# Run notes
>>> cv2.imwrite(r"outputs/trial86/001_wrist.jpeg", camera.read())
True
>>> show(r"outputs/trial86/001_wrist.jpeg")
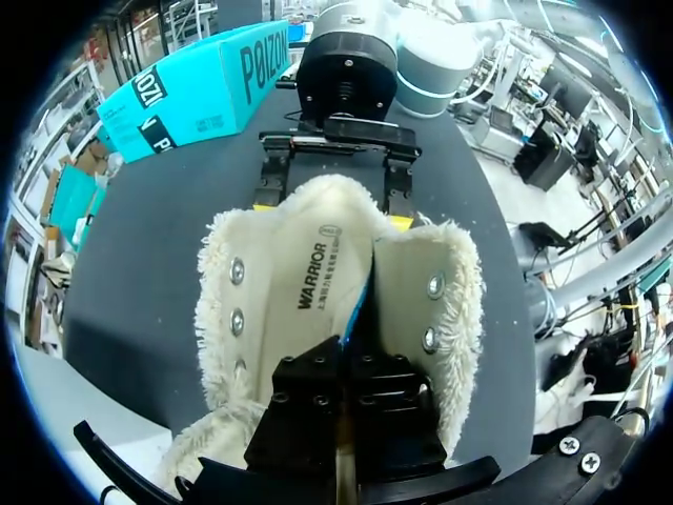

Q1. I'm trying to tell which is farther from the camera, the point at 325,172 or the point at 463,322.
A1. Of the pair the point at 325,172 and the point at 463,322, the one farther out is the point at 325,172.

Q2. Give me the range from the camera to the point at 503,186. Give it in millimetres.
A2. The image puts the point at 503,186 at a depth of 1435 mm.

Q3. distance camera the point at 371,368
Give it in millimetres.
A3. The point at 371,368 lies at roughly 79 mm from the camera.

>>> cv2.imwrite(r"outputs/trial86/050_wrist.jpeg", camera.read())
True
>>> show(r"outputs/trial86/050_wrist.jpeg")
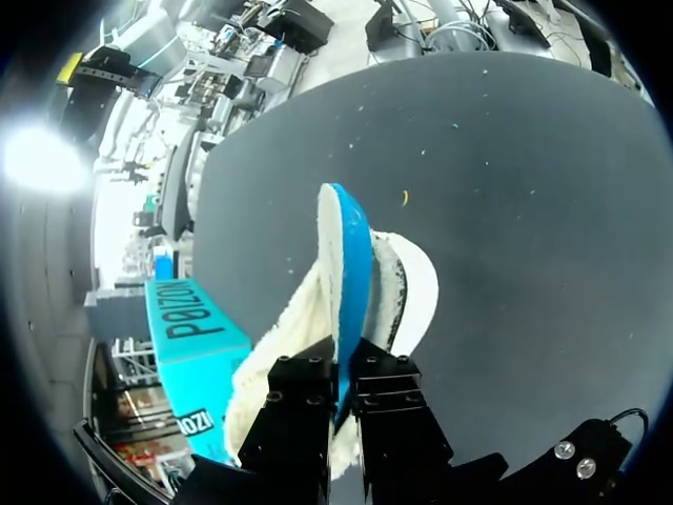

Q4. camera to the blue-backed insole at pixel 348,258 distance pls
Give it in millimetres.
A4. In this image, the depth of the blue-backed insole at pixel 348,258 is roughly 90 mm.

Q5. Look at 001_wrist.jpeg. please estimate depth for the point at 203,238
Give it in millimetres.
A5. Looking through the camera, the point at 203,238 is about 191 mm away.

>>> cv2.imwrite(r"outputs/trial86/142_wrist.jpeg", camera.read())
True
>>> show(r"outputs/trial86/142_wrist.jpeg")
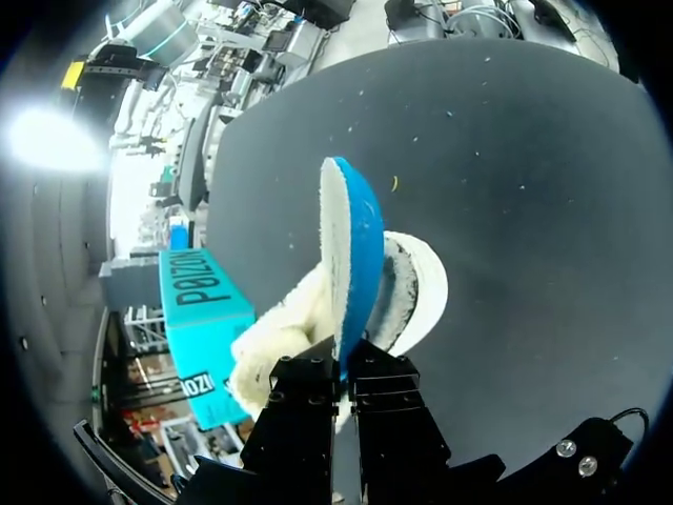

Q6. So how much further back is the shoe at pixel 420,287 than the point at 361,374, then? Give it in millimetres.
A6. The offset in depth of the shoe at pixel 420,287 relative to the point at 361,374 is 32 mm.

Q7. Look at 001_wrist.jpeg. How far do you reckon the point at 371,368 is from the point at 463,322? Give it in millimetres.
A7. The distance of the point at 371,368 from the point at 463,322 is about 39 mm.

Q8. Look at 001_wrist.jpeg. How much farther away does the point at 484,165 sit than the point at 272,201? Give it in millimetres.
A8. The distance from the camera to the point at 484,165 exceeds that to the point at 272,201 by 1326 mm.

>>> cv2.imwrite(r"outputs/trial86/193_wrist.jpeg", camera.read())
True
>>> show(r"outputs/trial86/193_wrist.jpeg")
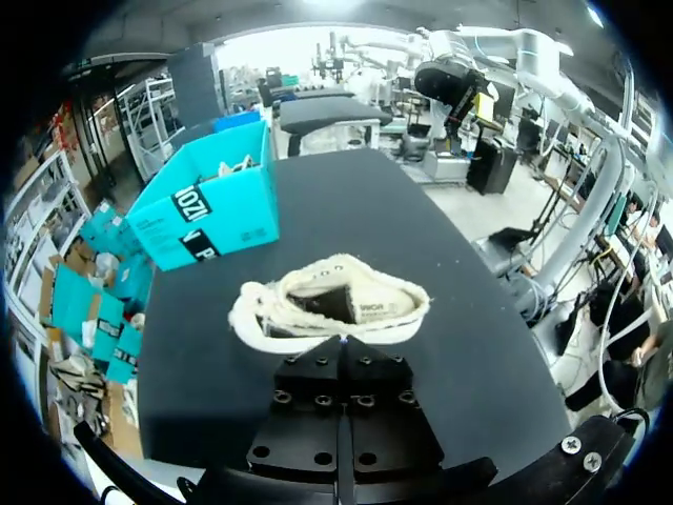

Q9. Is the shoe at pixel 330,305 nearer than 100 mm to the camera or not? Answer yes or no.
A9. No.

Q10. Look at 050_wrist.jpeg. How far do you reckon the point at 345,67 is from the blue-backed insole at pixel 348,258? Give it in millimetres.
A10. The direct distance between the point at 345,67 and the blue-backed insole at pixel 348,258 works out to 1658 mm.

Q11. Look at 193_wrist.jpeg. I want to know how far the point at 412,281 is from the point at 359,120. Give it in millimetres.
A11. Between the point at 412,281 and the point at 359,120, the distance is 1162 mm.

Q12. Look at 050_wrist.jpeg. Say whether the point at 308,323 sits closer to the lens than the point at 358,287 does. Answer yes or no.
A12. No.

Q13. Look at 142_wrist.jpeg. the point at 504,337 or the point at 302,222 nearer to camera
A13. Looking at the point at 504,337 and the point at 302,222, what sits nearer the lens is the point at 504,337.

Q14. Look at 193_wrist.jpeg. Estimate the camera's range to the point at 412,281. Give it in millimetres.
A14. In camera coordinates, the point at 412,281 has a depth of 352 mm.

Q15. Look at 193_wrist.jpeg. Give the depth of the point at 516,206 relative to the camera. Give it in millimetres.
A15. Seen from the camera, the point at 516,206 lies at a depth of 1820 mm.

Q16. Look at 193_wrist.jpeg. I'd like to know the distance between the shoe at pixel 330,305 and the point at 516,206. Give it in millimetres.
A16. The direct distance between the shoe at pixel 330,305 and the point at 516,206 works out to 2535 mm.

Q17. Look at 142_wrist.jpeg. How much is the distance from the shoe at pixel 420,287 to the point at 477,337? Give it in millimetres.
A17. Straight-line distance, the shoe at pixel 420,287 to the point at 477,337: 64 mm.

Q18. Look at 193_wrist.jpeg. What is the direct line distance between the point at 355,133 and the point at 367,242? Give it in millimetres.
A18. Measured point to point, the point at 355,133 and the point at 367,242 are 2798 mm apart.

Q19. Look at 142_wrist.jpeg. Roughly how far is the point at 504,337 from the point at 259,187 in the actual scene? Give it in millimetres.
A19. The actual distance between the point at 504,337 and the point at 259,187 is close to 353 mm.

